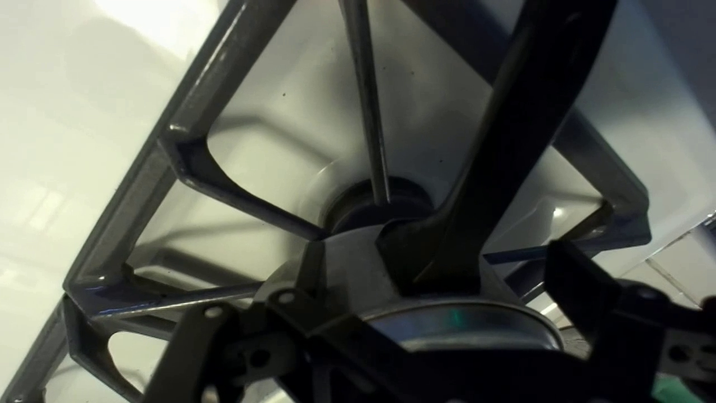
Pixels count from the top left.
Let me know the depth of the spot at pixel x=673, y=32.

It's 184 millimeters away.

Give me the depth of the spot at pixel x=397, y=105.

Looks like 215 millimeters.

Out of the spot at pixel x=389, y=252 and the spot at pixel x=99, y=280, which one is the farther away?

That's the spot at pixel x=99, y=280.

